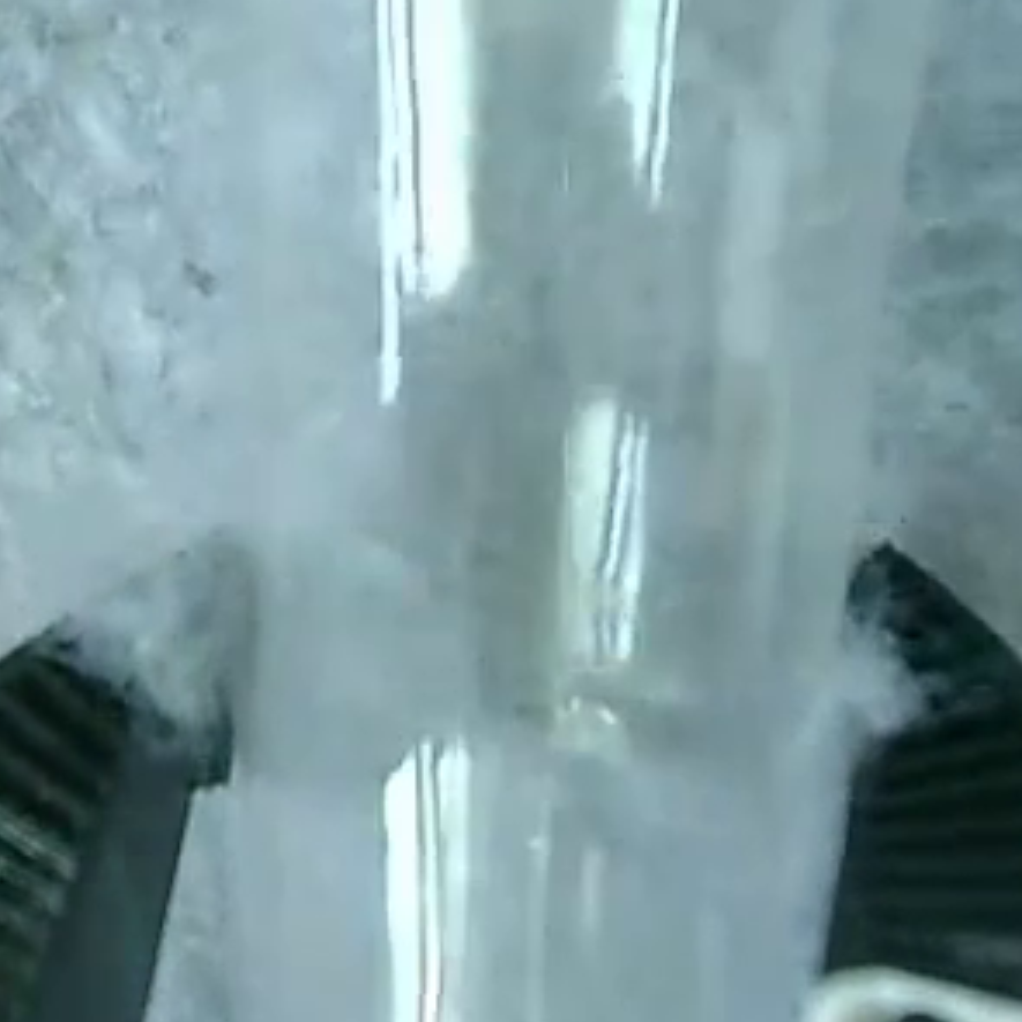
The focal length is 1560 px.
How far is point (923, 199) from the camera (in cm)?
11.0
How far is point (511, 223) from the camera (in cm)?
11.5
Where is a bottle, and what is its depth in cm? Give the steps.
Pixel: (580, 216)
Edges: (263, 302), (878, 334)
Size in the image = sqrt((878 - 263)^2 + (334 - 302)^2) = 616 px
Physical size: about 4.8 cm
Distance from the camera = focal length * physical size / size in the image = 1560 * 4.8 / 616 = 12.2 cm
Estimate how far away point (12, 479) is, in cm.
15.0
